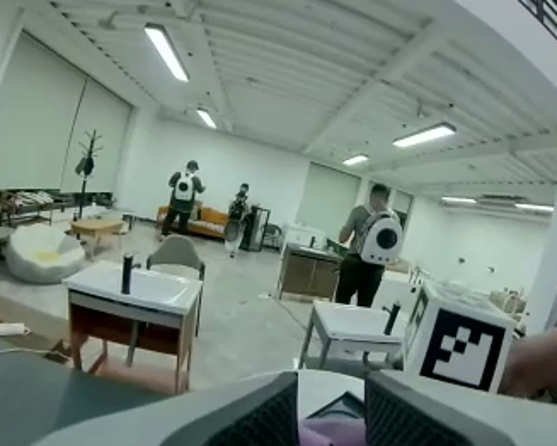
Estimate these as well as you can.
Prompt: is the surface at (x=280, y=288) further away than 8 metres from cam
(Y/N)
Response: N

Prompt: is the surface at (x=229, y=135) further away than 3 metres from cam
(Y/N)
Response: Y

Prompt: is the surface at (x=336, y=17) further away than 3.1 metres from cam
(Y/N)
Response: N

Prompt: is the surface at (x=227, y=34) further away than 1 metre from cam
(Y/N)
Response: Y

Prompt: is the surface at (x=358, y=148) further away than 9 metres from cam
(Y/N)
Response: N

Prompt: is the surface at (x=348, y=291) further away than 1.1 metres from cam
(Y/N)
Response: Y

